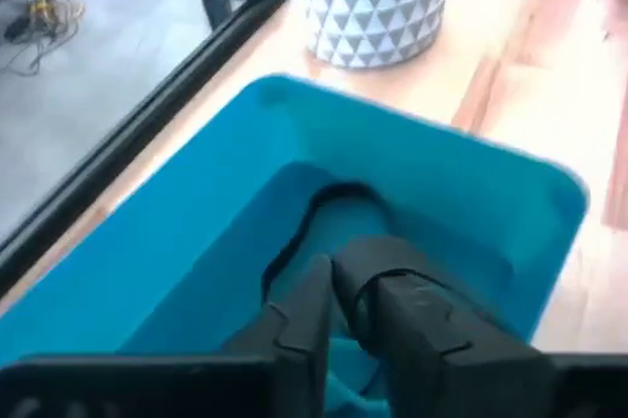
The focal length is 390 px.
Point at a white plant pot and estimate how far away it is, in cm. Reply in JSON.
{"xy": [372, 18], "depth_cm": 29.0}
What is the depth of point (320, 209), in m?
0.252
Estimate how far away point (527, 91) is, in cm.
28.7
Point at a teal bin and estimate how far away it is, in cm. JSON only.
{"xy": [152, 292], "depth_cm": 23.1}
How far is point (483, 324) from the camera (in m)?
0.067
